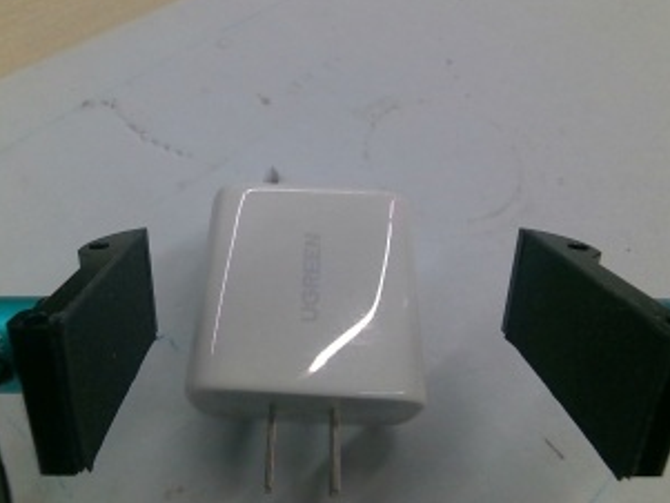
What depth would a depth sensor at the camera report for the spot at 653,388, in centimeters? No need to be exact. Write numbers in words.
seven centimetres
Can you tell how far the spot at 219,130 is from the camera, in centimeters? No need to be exact. Write numbers in words.
sixteen centimetres
Work out how far the spot at 43,257 is from the camera's viewpoint. Answer in centimeters. No need to be exact. Write numbers in words.
thirteen centimetres
the depth at the spot at 243,308, in centimeters? No need to be exact. Write numbers in words.
ten centimetres
which one is more distant the spot at 141,330 or the spot at 154,214
the spot at 154,214
What is the direct line distance between the spot at 243,308 and the spot at 219,130, in centimeters? No need to be exact. Write numbers in words.
eight centimetres
does the spot at 577,475 sit further than 20 centimetres away from the lens
nope
